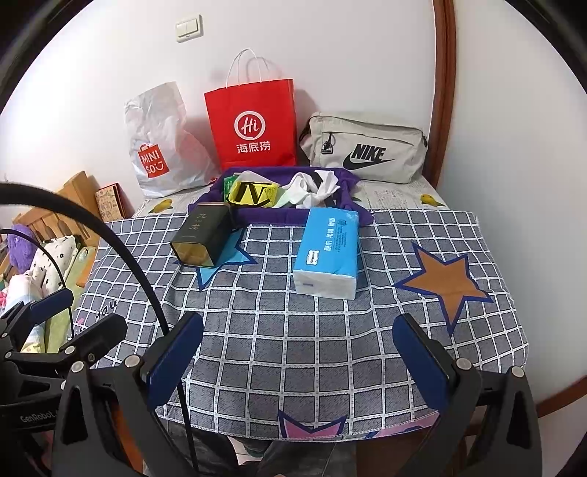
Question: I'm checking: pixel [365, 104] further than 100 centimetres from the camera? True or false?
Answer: False.

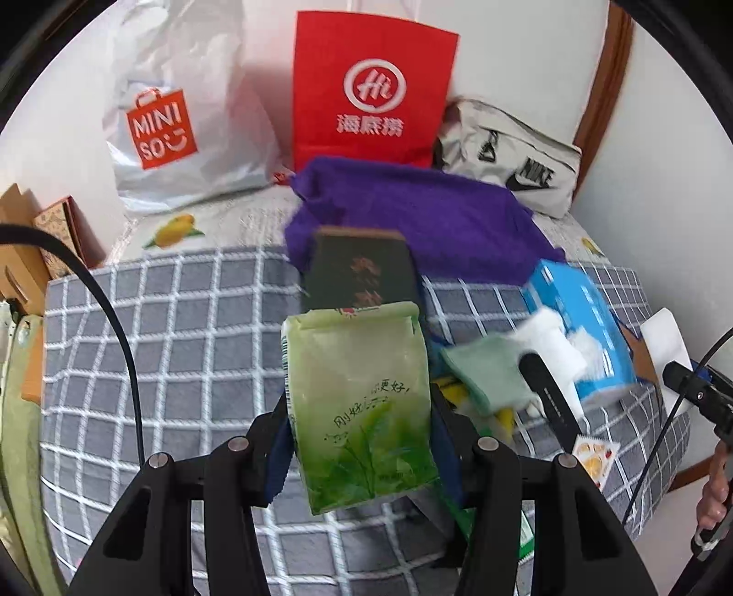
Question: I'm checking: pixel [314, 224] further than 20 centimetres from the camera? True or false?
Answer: True.

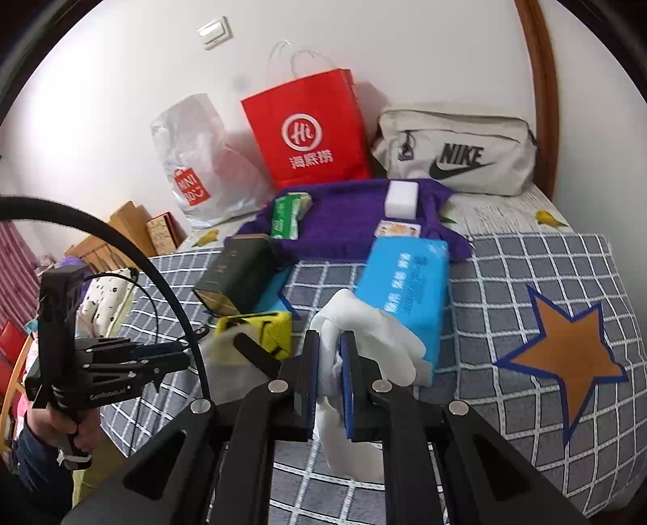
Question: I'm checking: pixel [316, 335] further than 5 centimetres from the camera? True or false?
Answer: True.

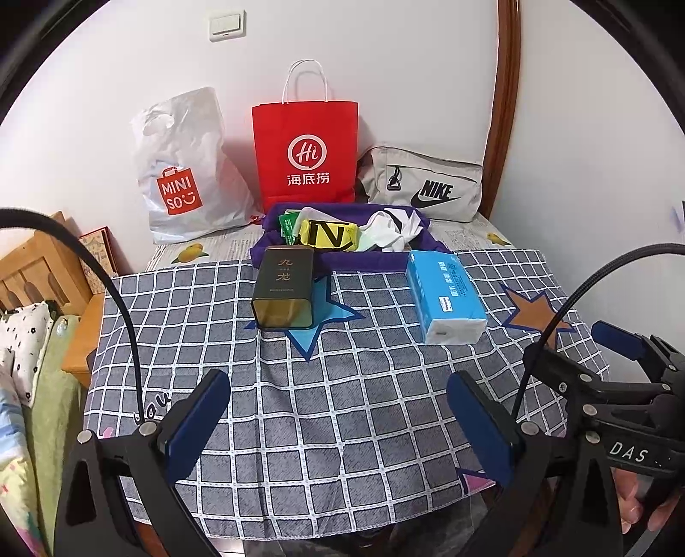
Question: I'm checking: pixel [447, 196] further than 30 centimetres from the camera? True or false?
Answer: True.

